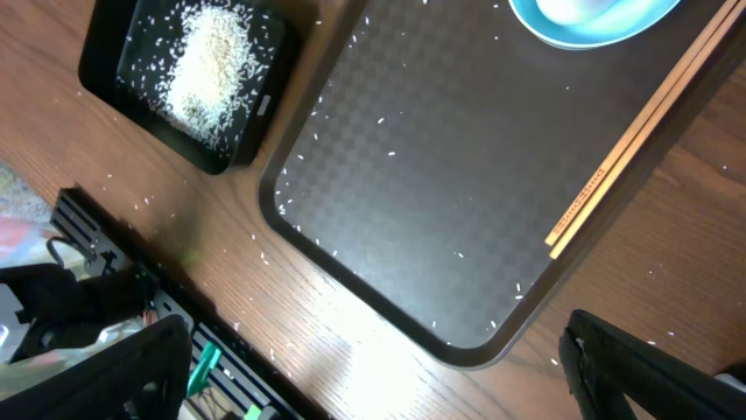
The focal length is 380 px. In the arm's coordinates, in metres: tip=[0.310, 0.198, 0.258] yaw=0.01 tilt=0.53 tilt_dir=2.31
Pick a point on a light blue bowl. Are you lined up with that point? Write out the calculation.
Light blue bowl: at (631, 16)
Spot straight below the gripper: (475, 235)
Offset right in the image ≈ 0.108 m
Offset up in the image ≈ 0.165 m
Image right, in the arm's axes = (cos(yaw), sin(yaw)) = (cos(0.01), sin(0.01)) = (1.000, 0.010)
Image up, in the arm's axes = (-sin(yaw), cos(yaw)) = (-0.010, 1.000)
Move = offset right × image right + offset up × image up = 0.108 × (1.000, 0.010) + 0.165 × (-0.010, 1.000) = (0.106, 0.166) m
Goal = tip + move = (0.310, 0.198) + (0.106, 0.166) = (0.416, 0.364) m
Distance to move = √(0.106² + 0.166²) = 0.197 m
Lined up (within 0.02 m)? 0.197 ≥ 0.02, so no
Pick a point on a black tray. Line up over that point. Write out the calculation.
Black tray: at (501, 112)
Spot straight below the gripper: (475, 235)
Offset right in the image ≈ 0.020 m
Offset up in the image ≈ 0.109 m
Image right, in the arm's axes = (cos(yaw), sin(yaw)) = (cos(0.01), sin(0.01)) = (1.000, 0.010)
Image up, in the arm's axes = (-sin(yaw), cos(yaw)) = (-0.010, 1.000)
Move = offset right × image right + offset up × image up = 0.020 × (1.000, 0.010) + 0.109 × (-0.010, 1.000) = (0.019, 0.109) m
Goal = tip + move = (0.310, 0.198) + (0.019, 0.109) = (0.329, 0.307) m
Distance to move = √(0.019² + 0.109²) = 0.111 m
Lined up already (within 0.02 m)? 0.111 ≥ 0.02, so no
